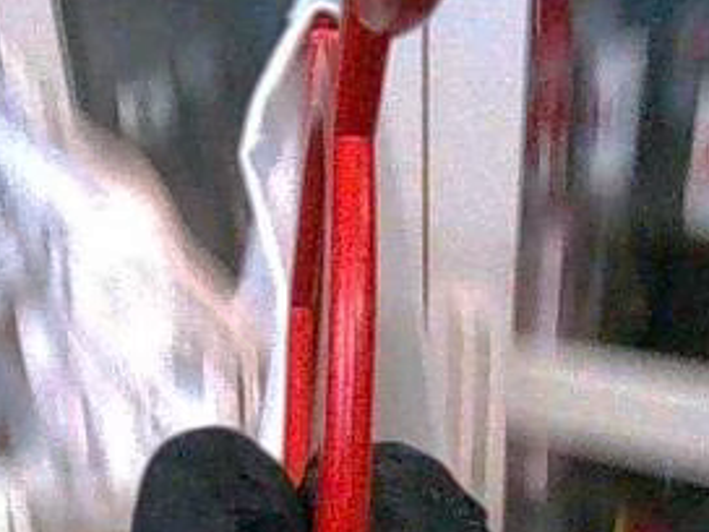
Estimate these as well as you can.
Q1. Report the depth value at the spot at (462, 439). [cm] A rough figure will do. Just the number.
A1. 84

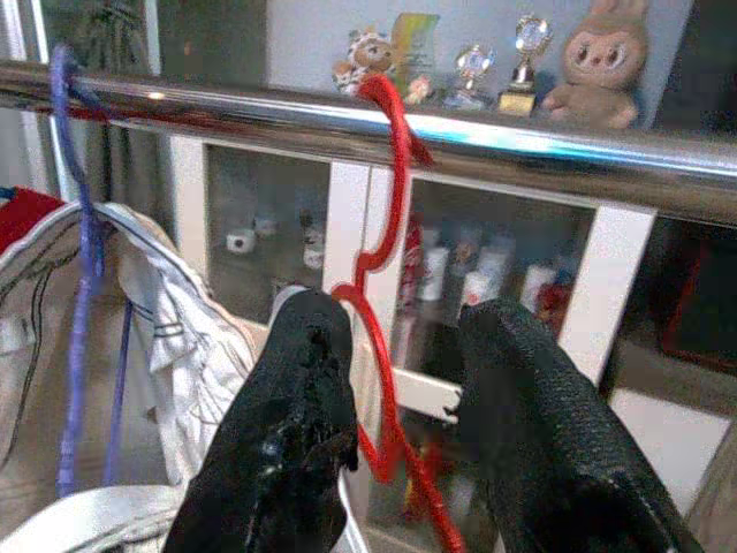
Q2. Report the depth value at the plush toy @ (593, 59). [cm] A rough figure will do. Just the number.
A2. 75

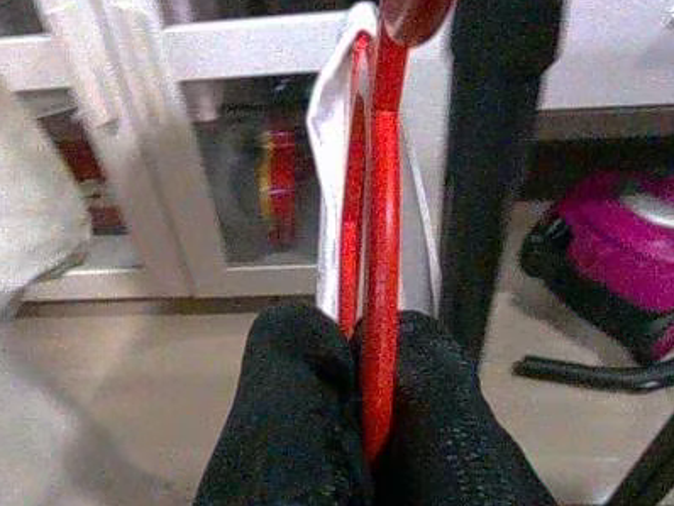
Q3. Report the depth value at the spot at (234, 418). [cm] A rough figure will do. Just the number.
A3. 7

